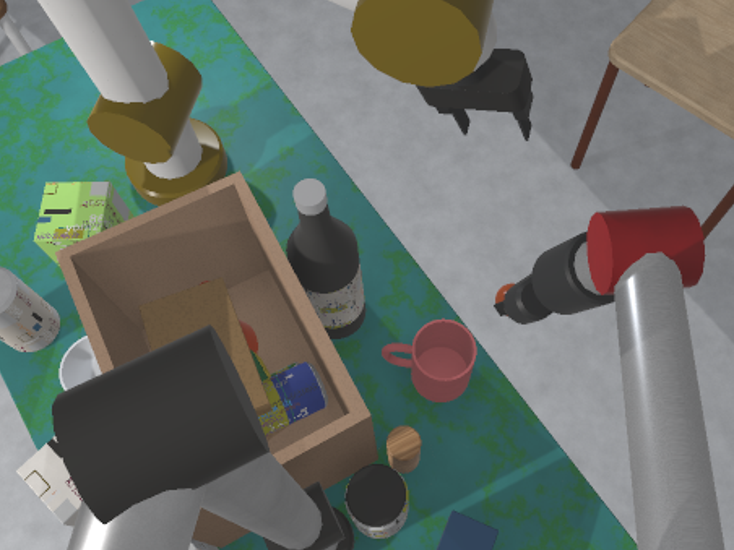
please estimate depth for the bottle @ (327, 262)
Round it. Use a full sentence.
The estimated depth of the bottle @ (327, 262) from the camera is 75 centimetres.
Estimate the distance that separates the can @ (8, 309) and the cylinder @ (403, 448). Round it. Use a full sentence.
Measured in 3D, the distance from the can @ (8, 309) to the cylinder @ (403, 448) is 47 centimetres.
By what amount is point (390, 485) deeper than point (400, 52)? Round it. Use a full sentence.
Taking point (400, 52) as the reference, point (390, 485) is farther away by 17 centimetres.
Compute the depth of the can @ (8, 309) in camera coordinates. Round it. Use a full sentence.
The photo places the can @ (8, 309) at a depth of 84 centimetres.
